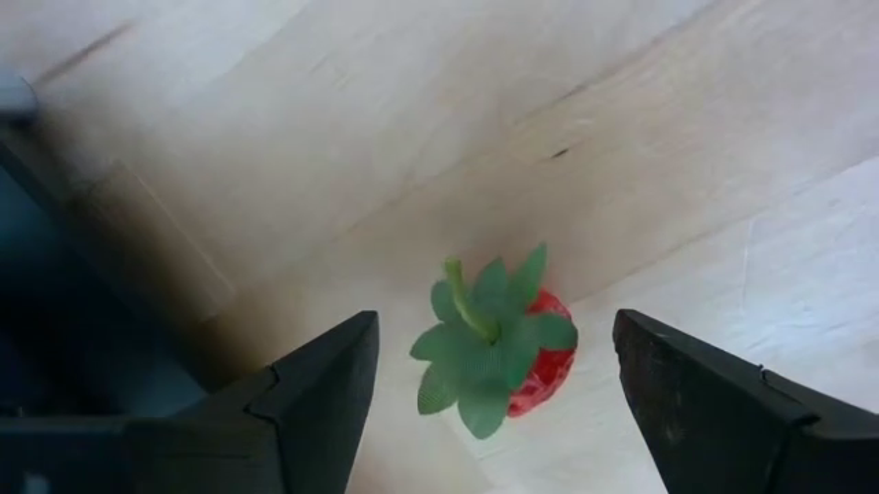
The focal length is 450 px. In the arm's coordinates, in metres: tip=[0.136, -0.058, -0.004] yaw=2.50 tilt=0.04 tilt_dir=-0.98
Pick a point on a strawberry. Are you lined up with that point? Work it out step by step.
Strawberry: pixel (501, 357)
Spot straight below the gripper: (484, 329)
Offset right in the picture ≈ 0.003 m
Offset up in the picture ≈ -0.001 m
Picture right, in the arm's axes = (cos(yaw), sin(yaw)) = (cos(2.50), sin(2.50)) = (-0.801, 0.598)
Picture up, in the arm's axes = (-sin(yaw), cos(yaw)) = (-0.598, -0.801)
Move = offset right × picture right + offset up × picture up = 0.003 × (-0.801, 0.598) + (-0.001) × (-0.598, -0.801) = (-0.002, 0.003) m
New position = tip + move = (0.136, -0.058) + (-0.002, 0.003) = (0.134, -0.055) m
Distance to move = √((-0.002)² + 0.003²) = 0.004 m
Lined up (within 0.02 m)? 0.004 < 0.02, so yes
